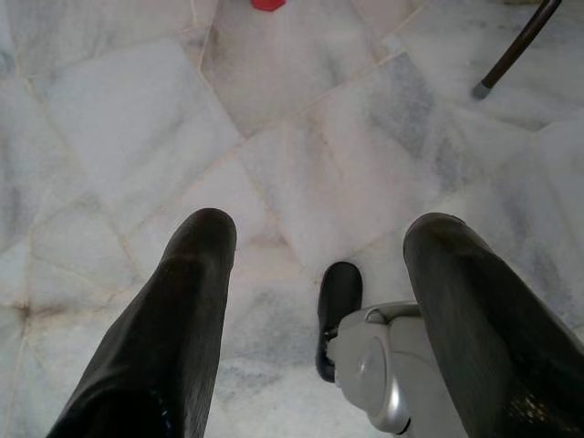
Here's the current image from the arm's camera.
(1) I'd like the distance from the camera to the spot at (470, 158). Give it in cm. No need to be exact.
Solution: 65
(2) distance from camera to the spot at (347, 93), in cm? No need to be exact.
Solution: 68
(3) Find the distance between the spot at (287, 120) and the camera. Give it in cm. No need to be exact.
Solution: 68
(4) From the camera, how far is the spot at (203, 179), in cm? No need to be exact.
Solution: 68
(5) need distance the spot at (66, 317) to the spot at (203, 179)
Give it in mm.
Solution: 349
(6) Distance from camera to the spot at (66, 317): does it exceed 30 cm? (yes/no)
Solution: Yes.
